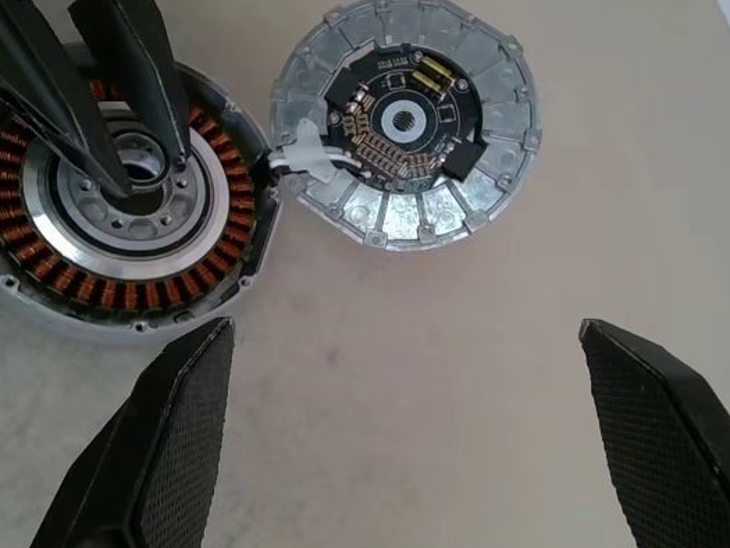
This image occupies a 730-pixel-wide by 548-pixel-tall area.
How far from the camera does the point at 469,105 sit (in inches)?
7.25

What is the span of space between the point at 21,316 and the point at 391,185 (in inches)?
4.75

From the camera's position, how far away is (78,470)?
6.6cm

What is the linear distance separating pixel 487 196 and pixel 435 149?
0.024m

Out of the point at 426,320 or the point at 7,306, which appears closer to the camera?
the point at 7,306

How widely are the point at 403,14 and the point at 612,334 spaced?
0.136m

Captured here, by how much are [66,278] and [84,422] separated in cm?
4.5

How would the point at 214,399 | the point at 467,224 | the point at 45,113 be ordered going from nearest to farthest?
1. the point at 214,399
2. the point at 45,113
3. the point at 467,224

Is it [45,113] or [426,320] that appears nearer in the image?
[45,113]

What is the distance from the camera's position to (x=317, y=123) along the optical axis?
0.181 m

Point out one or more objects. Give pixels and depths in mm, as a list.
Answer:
- round lid (406, 118): 184 mm

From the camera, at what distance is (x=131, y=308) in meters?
0.153

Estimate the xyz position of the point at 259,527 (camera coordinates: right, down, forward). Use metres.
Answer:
(-0.033, 0.080, 0.175)

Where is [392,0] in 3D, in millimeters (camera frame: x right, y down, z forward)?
(10, -94, 184)

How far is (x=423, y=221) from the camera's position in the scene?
17.6 cm

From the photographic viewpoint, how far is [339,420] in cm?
19.9

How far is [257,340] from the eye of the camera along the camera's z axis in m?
0.192

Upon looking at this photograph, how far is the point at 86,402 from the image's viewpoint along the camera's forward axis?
0.163 meters
